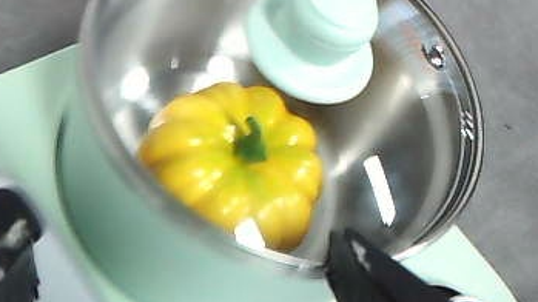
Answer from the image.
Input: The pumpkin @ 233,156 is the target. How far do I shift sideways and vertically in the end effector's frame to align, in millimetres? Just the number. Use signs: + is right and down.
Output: (18, 55)
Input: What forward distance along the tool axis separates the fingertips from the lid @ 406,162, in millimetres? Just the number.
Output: 153
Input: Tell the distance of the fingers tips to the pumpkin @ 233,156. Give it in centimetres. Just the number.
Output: 16.2
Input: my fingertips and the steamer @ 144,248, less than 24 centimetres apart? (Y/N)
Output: Y
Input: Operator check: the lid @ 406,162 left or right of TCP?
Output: right
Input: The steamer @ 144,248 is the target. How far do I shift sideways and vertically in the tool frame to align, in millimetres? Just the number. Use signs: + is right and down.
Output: (-16, 72)
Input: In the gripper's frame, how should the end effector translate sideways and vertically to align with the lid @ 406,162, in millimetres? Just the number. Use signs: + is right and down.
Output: (89, 59)
